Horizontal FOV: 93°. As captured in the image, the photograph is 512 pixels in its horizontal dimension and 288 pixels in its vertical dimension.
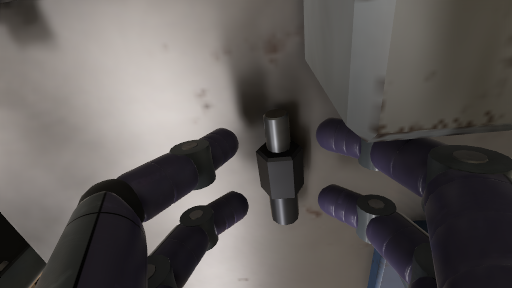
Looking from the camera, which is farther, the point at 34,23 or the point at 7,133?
the point at 7,133

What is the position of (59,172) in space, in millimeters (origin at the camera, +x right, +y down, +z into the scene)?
(-163, 24, 203)

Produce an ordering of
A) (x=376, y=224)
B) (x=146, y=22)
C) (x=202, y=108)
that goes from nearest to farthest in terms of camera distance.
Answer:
1. (x=376, y=224)
2. (x=146, y=22)
3. (x=202, y=108)

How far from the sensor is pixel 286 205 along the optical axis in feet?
0.583

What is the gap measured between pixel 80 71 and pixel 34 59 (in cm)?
2.8

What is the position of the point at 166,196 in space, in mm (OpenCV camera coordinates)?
(-36, 21, 98)

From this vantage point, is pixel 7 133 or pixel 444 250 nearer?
pixel 444 250

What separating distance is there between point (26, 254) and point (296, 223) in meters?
0.756

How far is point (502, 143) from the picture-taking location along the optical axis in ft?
0.564

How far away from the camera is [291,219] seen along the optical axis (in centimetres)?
18.6

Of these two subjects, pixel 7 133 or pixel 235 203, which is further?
pixel 7 133

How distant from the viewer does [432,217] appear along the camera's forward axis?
0.065 m

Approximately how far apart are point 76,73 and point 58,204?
0.441 feet

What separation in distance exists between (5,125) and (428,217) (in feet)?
0.863

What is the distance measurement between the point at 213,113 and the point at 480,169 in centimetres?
14.0

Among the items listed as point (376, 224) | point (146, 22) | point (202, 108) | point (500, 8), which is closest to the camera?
point (500, 8)

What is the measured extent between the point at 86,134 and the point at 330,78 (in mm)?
183

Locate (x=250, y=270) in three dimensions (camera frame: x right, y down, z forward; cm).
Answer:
(-0.6, 13.5, 26.1)

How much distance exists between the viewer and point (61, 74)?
160 mm

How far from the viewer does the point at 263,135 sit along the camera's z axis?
6.96 inches

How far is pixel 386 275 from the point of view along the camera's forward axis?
0.729ft

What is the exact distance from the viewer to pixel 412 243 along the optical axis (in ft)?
0.340

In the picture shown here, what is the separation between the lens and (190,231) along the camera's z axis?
128mm
